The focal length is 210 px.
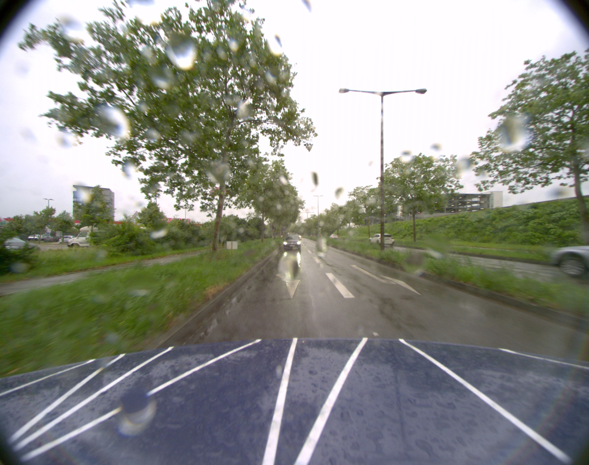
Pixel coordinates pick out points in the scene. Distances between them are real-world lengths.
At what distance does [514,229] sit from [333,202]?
49122mm

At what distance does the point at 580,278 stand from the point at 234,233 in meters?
34.0

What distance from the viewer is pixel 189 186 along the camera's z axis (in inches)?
459

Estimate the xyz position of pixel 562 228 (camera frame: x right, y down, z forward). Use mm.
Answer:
(27817, -666, 21536)

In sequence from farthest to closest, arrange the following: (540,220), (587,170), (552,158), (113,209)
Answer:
(540,220) → (113,209) → (587,170) → (552,158)

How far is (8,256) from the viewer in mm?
7632

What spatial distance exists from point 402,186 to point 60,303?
2560 cm

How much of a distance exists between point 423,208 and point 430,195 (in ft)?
5.08

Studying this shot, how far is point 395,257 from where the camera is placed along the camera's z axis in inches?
365

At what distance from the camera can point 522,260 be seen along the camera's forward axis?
11.3m

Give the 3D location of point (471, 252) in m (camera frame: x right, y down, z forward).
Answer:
(12.68, 1.30, 14.93)

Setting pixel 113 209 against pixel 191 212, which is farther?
pixel 113 209

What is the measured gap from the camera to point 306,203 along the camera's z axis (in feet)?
132

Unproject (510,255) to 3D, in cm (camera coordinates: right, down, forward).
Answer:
(1336, 128, 1286)

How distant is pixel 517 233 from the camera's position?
2405 centimetres

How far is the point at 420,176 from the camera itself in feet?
72.2

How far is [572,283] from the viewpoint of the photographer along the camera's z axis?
6.89 metres

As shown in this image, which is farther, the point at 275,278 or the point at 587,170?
the point at 587,170

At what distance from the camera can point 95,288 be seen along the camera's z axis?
3975mm

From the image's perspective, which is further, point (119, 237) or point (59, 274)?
point (119, 237)

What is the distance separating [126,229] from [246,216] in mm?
25732

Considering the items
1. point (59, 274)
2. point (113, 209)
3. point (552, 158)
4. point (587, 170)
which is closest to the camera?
point (59, 274)

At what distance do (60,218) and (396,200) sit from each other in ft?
163
